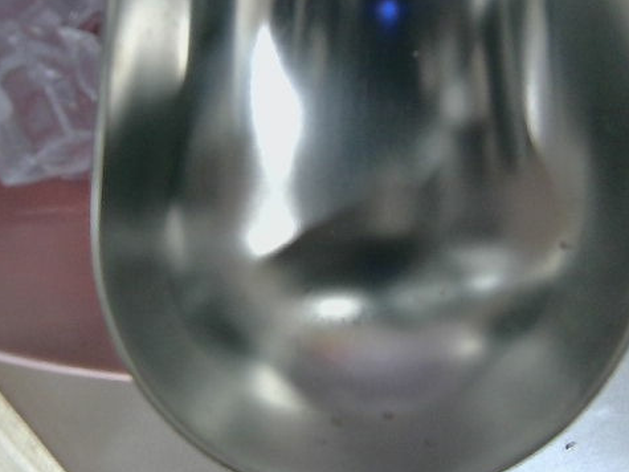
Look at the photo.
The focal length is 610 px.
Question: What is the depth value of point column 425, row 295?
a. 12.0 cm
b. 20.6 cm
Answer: a.

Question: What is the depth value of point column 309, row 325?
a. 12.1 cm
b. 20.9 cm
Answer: a.

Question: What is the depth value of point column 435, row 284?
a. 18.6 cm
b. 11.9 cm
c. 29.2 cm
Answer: b.

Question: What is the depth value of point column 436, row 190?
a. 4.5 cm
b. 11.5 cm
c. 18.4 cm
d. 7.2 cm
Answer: b.

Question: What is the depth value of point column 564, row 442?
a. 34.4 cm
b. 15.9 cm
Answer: a.

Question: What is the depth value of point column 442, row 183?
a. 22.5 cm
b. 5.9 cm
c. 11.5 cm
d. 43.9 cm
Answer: c.

